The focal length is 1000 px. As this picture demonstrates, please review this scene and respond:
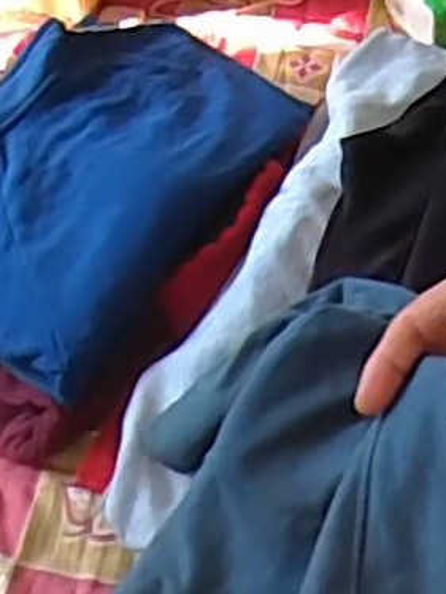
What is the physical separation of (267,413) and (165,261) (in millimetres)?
179

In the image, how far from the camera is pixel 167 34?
0.910 meters

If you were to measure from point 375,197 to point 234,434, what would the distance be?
0.235 metres

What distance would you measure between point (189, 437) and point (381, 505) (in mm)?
235

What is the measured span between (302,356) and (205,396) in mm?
75

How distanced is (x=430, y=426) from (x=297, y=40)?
2.259 feet

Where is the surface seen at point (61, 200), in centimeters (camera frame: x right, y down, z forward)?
(-12.3, -7.3, 76.2)

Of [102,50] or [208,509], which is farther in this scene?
[102,50]

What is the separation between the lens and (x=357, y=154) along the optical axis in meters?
0.792

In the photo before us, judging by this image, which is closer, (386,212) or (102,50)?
(386,212)

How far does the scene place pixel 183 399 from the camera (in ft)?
2.236

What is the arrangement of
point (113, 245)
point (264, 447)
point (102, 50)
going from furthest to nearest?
point (102, 50), point (113, 245), point (264, 447)

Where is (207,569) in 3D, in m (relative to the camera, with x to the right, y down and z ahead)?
(-0.009, 0.161, 0.625)

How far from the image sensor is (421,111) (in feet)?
2.704

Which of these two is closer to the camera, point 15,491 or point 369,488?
point 369,488

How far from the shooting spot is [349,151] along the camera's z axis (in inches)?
31.26

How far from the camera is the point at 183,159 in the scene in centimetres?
78.3

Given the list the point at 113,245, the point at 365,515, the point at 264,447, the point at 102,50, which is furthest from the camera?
the point at 102,50

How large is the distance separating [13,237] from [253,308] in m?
0.192

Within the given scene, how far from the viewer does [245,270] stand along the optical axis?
73.0 centimetres

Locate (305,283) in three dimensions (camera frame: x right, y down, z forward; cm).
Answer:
(6.0, -1.0, 72.2)

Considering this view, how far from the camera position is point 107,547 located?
2.377 ft

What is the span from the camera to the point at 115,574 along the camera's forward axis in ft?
2.348
